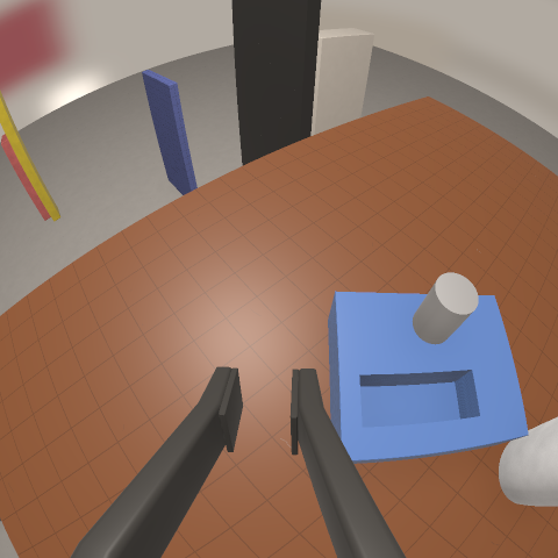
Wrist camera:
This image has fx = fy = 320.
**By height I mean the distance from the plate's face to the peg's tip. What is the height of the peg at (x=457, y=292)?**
~0.05 metres

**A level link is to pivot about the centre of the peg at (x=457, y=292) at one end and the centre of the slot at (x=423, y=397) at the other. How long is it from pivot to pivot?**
~0.07 metres

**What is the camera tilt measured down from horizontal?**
~55°

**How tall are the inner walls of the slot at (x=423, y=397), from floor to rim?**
~0.04 metres

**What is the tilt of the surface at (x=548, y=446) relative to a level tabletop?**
~89°

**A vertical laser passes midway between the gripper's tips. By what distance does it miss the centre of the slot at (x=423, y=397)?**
~0.12 metres

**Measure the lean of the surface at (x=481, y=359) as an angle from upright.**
~90°

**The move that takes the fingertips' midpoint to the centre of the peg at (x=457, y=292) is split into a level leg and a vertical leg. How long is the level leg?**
~0.16 metres

